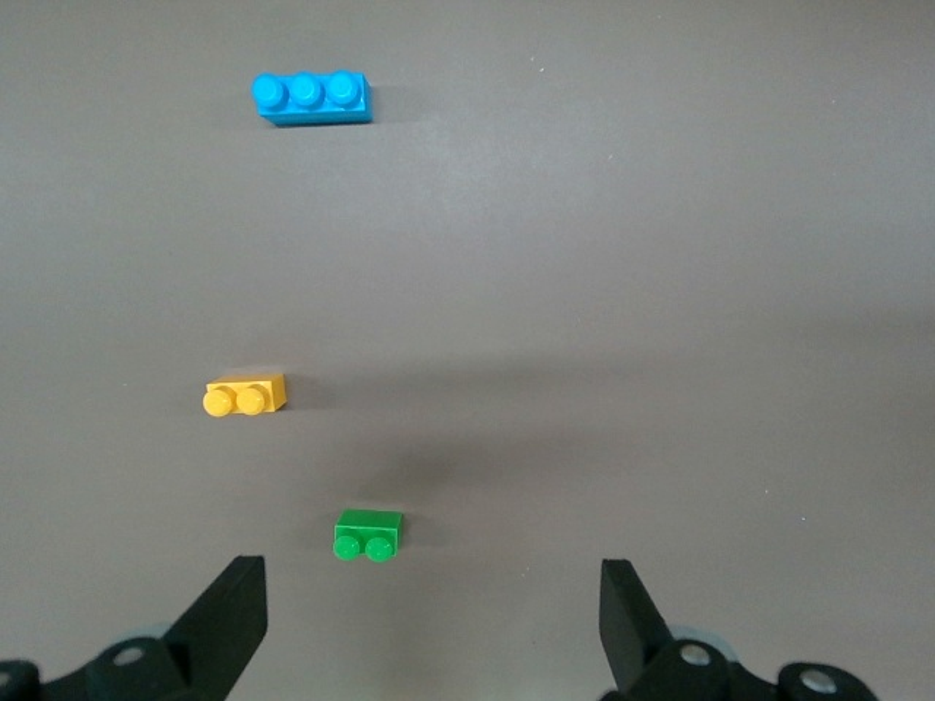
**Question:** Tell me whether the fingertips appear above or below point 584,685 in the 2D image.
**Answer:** above

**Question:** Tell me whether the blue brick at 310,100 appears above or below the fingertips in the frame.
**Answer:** above

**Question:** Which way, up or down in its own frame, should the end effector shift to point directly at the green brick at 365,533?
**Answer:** down

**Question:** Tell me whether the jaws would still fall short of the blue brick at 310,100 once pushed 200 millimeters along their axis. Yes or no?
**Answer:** yes

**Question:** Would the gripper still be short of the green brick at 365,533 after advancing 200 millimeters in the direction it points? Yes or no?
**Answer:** yes

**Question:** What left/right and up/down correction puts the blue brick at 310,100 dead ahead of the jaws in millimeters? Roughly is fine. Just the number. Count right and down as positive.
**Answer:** [-128, -253]

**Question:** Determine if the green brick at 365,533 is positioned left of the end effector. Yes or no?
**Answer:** yes

